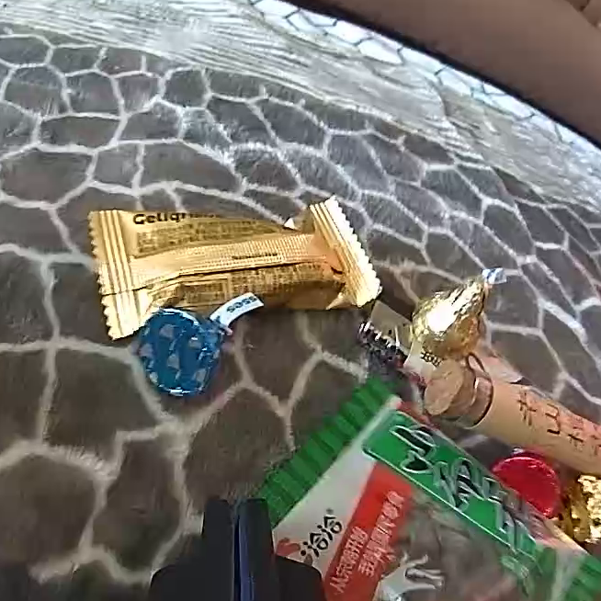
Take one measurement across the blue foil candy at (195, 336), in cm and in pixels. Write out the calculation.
Real size: about 1.9 cm
Edges: (156, 311), (221, 353)
Size in the image = sqrt((221 - 156)^2 + (353 - 311)^2) = 77 px
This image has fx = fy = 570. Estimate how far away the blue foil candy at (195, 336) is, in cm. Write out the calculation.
Distance from the camera = focal length * real size / size in the image = 570 * 1.9 / 77 = 14.1 cm
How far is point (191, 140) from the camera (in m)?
0.209
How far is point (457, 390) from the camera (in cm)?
13.1
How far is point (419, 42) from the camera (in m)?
0.705
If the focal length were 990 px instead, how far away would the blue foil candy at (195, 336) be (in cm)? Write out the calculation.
Distance from the camera = focal length * real size / size in the image = 990 * 1.9 / 77 = 24.4 cm
